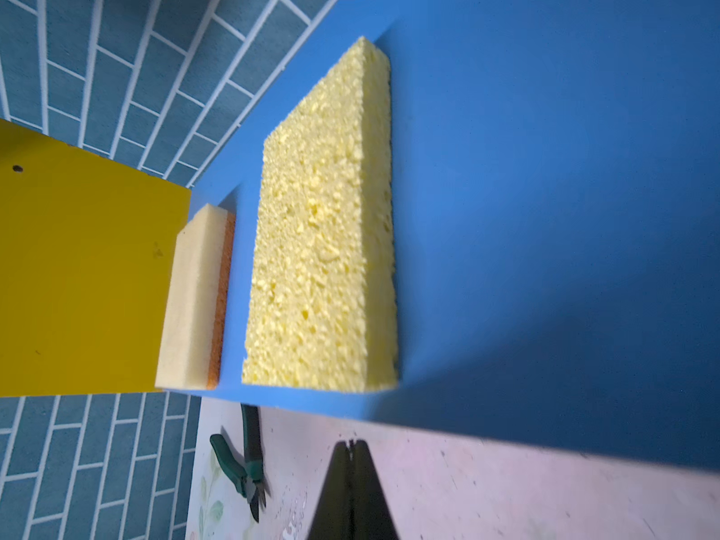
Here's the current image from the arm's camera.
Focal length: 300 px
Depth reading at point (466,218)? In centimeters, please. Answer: Maybe 8.9 centimeters.
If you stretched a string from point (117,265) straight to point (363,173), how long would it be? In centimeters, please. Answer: They're about 28.2 centimeters apart.
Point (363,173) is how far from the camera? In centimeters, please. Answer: Depth: 10.3 centimeters.
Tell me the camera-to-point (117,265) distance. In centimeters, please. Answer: Close to 27.0 centimeters.
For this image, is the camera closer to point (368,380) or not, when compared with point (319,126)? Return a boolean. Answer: true
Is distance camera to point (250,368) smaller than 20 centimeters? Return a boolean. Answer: true
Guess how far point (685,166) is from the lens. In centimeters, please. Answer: Point (685,166) sits about 5.8 centimeters away.
